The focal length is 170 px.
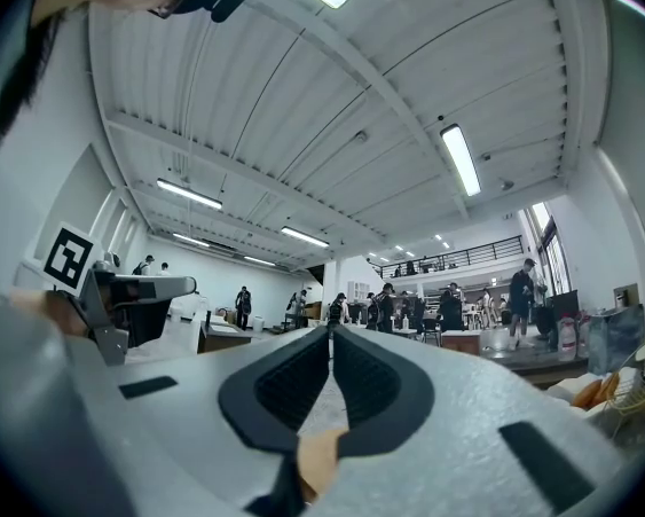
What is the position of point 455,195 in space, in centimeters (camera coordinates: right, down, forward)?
(200.3, -91.1, 206.5)

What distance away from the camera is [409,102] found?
3.653 ft

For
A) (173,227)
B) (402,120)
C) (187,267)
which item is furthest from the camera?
(187,267)

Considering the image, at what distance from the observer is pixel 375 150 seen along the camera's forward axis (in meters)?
1.748

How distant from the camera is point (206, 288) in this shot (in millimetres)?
5371

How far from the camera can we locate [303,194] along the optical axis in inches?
106.08

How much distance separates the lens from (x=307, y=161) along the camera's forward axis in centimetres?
202.4

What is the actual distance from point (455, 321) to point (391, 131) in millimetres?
3862

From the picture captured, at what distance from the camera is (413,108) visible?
1.158 meters

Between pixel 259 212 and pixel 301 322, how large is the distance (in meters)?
3.652

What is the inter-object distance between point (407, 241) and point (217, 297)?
619.4 centimetres

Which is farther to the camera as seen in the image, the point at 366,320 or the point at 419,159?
the point at 366,320

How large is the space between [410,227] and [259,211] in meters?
3.272

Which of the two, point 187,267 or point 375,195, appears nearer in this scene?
point 375,195

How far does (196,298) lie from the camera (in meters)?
5.186

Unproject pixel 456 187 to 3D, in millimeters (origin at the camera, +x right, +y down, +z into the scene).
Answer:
(1916, -978, 1924)

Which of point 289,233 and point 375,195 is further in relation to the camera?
point 289,233

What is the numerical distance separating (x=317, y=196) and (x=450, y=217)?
8.491 ft

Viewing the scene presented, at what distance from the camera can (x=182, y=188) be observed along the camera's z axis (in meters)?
2.217

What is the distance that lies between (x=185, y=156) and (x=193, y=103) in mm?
1003

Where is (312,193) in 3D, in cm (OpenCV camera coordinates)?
(-17.5, -107.2, 268.5)

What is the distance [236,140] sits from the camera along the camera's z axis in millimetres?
1720

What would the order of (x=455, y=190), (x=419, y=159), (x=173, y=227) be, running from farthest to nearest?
(x=173, y=227)
(x=455, y=190)
(x=419, y=159)
